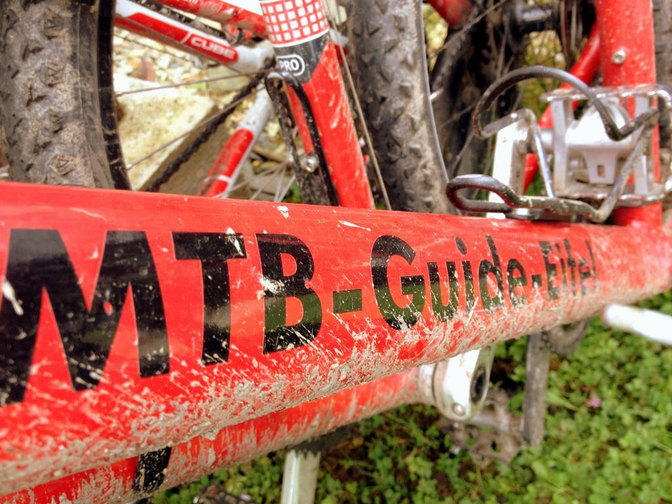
what is distance of the bicycle chain at column 203, row 135 to the camera
Give it in inches. Answer: 31.5 inches
